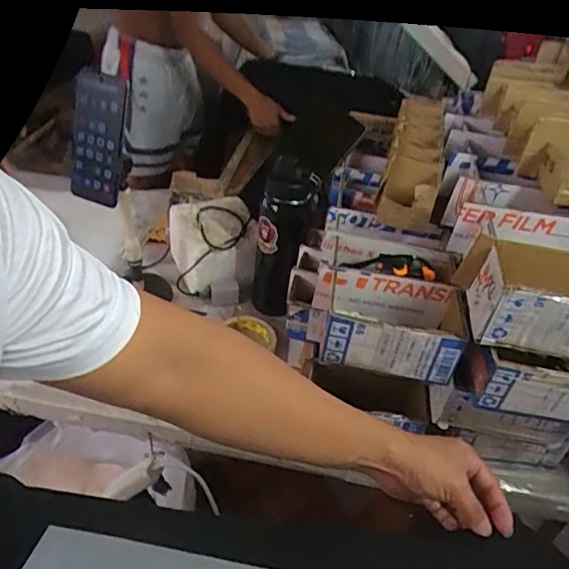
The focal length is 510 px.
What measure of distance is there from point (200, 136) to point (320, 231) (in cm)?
114.6

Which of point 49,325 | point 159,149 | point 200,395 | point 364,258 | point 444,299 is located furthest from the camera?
point 159,149

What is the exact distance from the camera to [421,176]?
2.277 ft

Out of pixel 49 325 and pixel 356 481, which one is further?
pixel 356 481

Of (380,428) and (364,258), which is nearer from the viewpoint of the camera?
(380,428)

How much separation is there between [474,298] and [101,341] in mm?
408

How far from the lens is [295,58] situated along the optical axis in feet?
7.681

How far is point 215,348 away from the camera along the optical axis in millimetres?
402

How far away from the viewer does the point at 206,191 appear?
1.123 m

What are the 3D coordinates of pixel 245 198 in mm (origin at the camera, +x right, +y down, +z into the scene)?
(-74, -162, 968)

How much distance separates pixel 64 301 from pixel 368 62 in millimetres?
2648

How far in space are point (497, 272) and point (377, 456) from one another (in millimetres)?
218

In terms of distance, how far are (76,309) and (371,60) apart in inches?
101.67

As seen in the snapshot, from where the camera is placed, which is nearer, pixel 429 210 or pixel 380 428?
pixel 380 428

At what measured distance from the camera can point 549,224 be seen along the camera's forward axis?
603 millimetres

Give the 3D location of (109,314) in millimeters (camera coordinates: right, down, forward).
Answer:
(-114, 19, 335)

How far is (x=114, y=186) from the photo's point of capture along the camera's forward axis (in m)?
0.690

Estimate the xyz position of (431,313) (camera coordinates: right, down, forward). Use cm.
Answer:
(18.2, 3.6, 63.8)

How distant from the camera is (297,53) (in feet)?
7.627

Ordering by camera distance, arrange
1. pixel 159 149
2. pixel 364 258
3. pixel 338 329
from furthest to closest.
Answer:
pixel 159 149
pixel 364 258
pixel 338 329

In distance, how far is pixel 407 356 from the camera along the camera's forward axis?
57.0 centimetres

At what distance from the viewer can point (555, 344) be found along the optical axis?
516 millimetres

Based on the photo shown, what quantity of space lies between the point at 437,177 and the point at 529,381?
27.6cm
